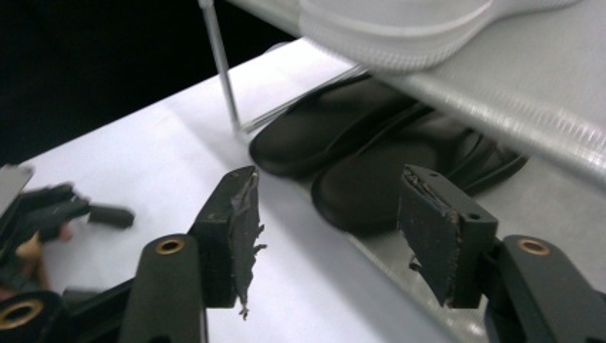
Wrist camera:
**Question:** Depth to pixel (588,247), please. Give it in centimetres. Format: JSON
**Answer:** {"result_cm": 27.9}

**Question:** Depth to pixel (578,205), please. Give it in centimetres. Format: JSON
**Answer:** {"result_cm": 30.9}

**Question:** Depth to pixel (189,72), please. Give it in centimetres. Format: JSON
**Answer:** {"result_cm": 123.1}

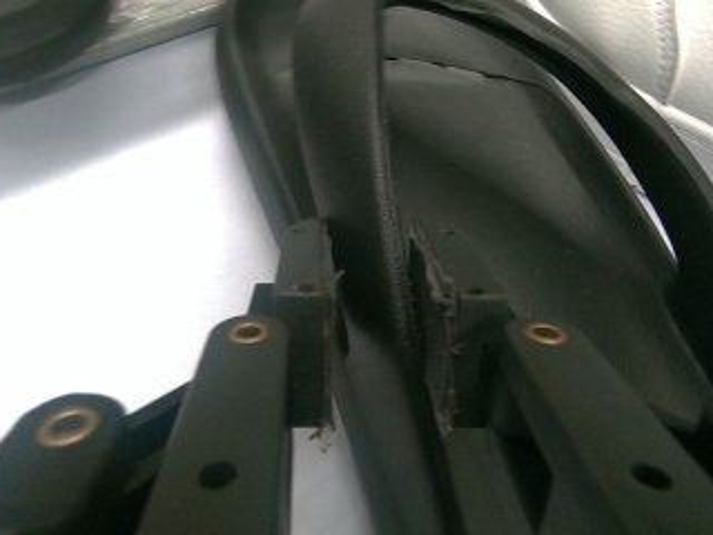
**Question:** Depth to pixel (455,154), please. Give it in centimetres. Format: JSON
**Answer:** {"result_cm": 17.1}

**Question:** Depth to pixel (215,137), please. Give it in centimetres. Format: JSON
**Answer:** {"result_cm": 16.9}

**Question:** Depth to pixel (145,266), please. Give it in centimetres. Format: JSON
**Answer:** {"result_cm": 14.4}

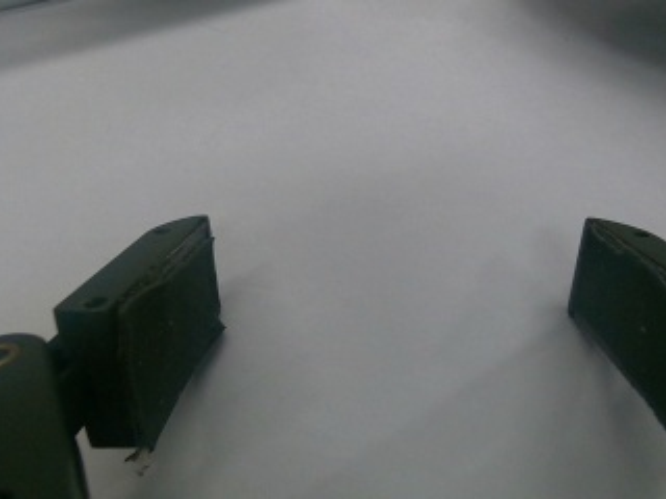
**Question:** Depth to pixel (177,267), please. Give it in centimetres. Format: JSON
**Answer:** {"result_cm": 7.8}

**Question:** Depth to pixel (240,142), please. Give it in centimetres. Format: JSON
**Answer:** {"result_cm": 13.6}

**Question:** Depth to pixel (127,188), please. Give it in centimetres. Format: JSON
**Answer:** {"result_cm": 12.7}

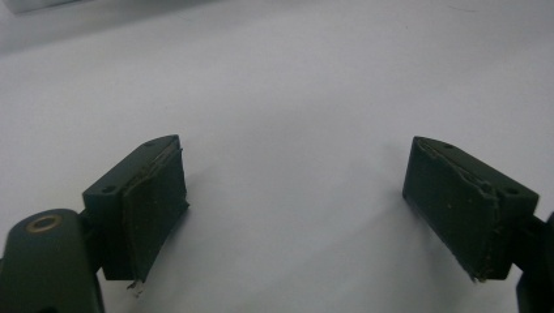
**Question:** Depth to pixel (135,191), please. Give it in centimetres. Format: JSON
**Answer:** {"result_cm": 6.4}

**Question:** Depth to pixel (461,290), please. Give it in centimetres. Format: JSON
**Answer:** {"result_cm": 8.7}

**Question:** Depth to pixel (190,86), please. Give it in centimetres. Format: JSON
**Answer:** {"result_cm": 13.4}

